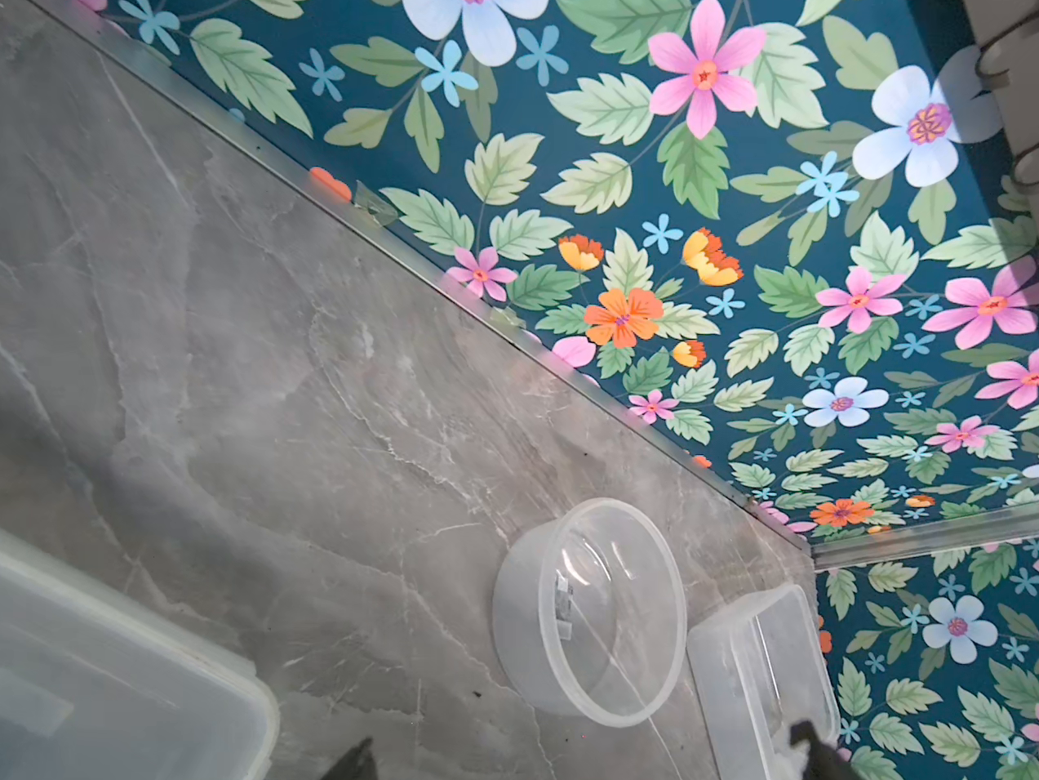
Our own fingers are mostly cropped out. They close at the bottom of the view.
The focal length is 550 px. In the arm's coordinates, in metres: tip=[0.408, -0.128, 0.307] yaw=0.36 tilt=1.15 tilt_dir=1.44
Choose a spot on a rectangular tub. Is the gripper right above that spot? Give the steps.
Rectangular tub: at (13, 733)
Going straight down, the gripper lands at: (181, 761)
Error right in the image ~ -0.064 m
Error up in the image ~ 0.010 m
Image right, in the arm's axes = (cos(yaw), sin(yaw)) = (cos(0.36), sin(0.36)) = (0.936, 0.352)
Image up, in the arm's axes = (-sin(yaw), cos(yaw)) = (-0.352, 0.936)
Move = error right * image right + error up * image up = -0.064 * (0.936, 0.352) + 0.010 * (-0.352, 0.936) = (-0.063, -0.013) m
New position = tip + move = (0.408, -0.128) + (-0.063, -0.013) = (0.345, -0.141) m
Length of the move = sqrt((-0.063)**2 + (-0.013)**2) = 0.064 m
Lined up (within 0.02 m)? 0.064 >= 0.02, so no
